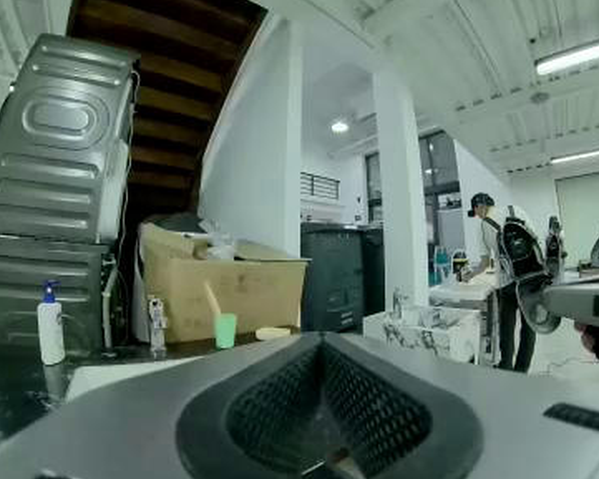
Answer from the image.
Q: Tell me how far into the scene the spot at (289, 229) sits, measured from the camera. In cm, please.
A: Depth: 127.2 centimetres.
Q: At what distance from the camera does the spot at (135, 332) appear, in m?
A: Depth: 1.460 metres.
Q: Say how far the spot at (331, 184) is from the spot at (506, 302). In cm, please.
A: Straight line: 648.0 centimetres.
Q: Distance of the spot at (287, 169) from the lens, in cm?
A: I'd say 127.9 centimetres.
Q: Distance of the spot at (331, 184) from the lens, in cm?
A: That's 777.7 centimetres.
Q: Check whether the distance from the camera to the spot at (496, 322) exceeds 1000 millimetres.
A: Yes.
